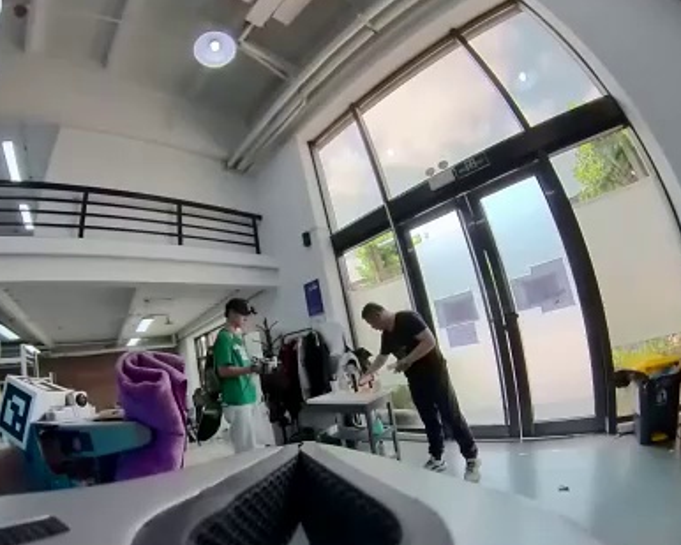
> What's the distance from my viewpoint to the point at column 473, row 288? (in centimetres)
Roughly 242 cm from the viewpoint.
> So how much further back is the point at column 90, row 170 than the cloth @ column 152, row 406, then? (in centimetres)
Roughly 224 cm farther from the camera.
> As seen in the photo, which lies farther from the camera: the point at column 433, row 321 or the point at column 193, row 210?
It would be the point at column 193, row 210.
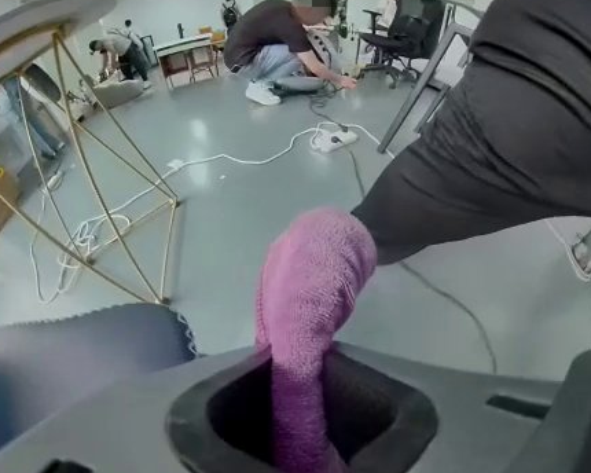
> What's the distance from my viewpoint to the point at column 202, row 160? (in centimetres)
Roughly 91 cm from the viewpoint.
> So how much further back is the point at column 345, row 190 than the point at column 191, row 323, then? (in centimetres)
Roughly 28 cm farther from the camera.
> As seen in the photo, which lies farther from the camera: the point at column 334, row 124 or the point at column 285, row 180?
It would be the point at column 334, row 124.
